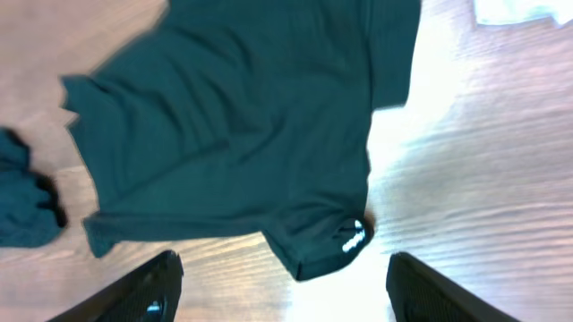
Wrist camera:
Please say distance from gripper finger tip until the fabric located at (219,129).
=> 35.9cm
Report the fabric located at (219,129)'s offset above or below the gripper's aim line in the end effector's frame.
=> 6.7cm down
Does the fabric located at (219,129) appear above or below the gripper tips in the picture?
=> above
